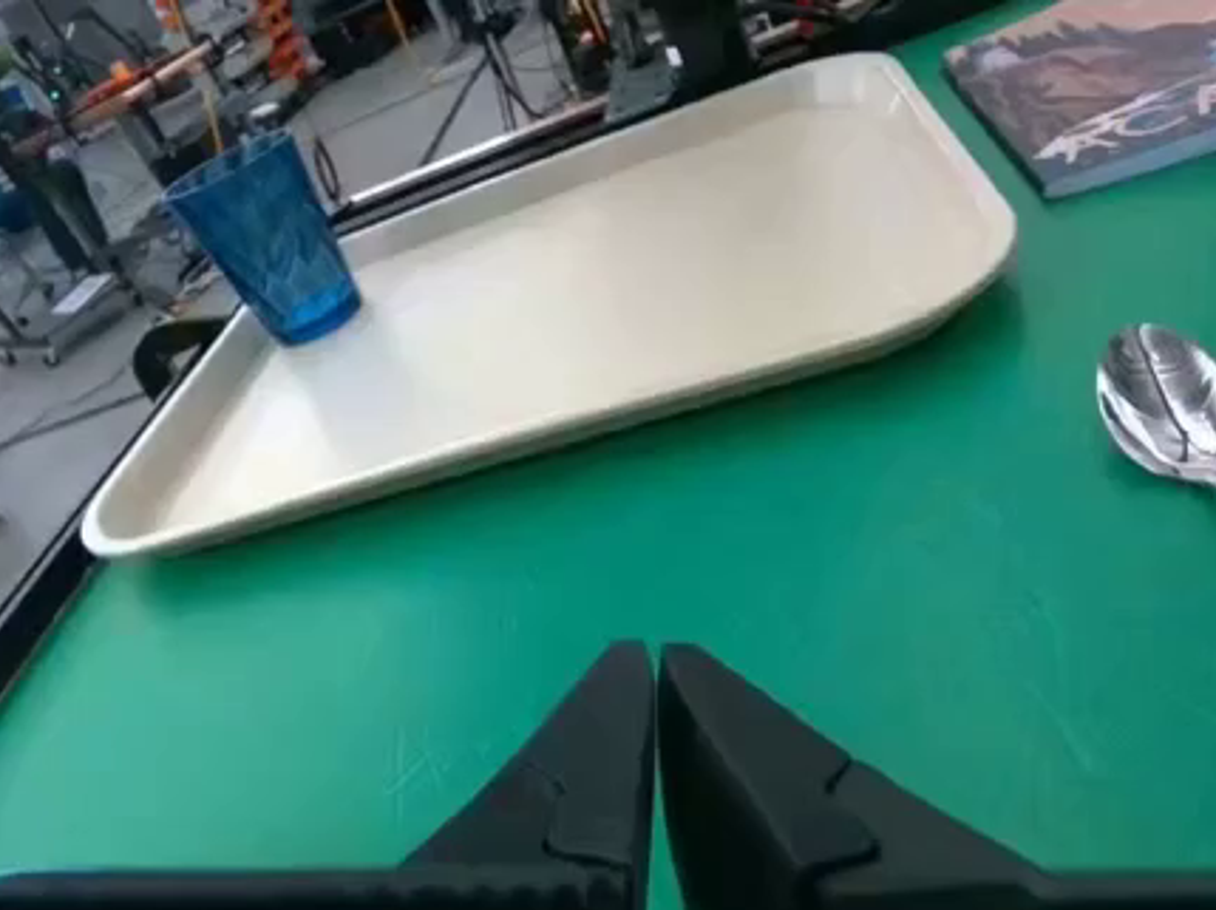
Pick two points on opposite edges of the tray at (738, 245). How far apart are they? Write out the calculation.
Physical size ≈ 44.0 cm
Opposite edges: (136, 444), (972, 165)
Size in pixels = √((972 − 136)² + (444 − 165)²) = 881 px
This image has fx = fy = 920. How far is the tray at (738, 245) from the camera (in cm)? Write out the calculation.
Depth = focal length × physical size ÷ size in pixels = 920 × 44.0 ÷ 881 = 45.9 cm
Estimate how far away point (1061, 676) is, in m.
0.221
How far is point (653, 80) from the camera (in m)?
0.692
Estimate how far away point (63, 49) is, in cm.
463.0
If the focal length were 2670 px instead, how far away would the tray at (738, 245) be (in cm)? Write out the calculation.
Depth = focal length × physical size ÷ size in pixels = 2670 × 44.0 ÷ 881 = 133.3 cm
